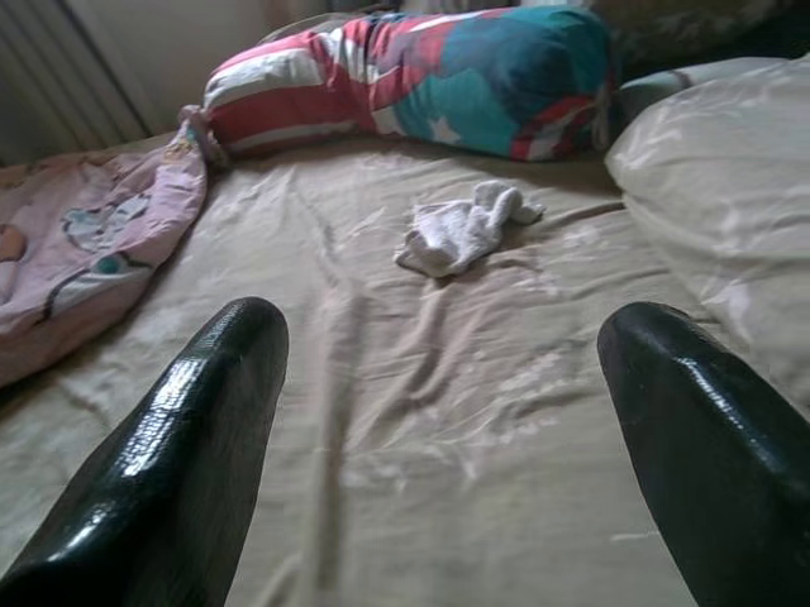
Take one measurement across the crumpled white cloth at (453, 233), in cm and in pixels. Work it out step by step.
Real span ≈ 19.2 cm
Edge pixels: (395, 254), (536, 205)
Span in pixels = √((536 - 395)² + (254 - 205)²) = 149 px
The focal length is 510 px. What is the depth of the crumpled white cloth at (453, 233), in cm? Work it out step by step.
Distance = focal length · real span / span in pixels = 510 · 19.2 / 149 = 65.7 cm
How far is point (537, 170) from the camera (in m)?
0.720
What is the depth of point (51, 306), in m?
0.652
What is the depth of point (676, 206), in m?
0.482
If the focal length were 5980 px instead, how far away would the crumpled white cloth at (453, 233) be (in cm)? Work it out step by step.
Distance = focal length · real span / span in pixels = 5980 · 19.2 / 149 = 770.6 cm
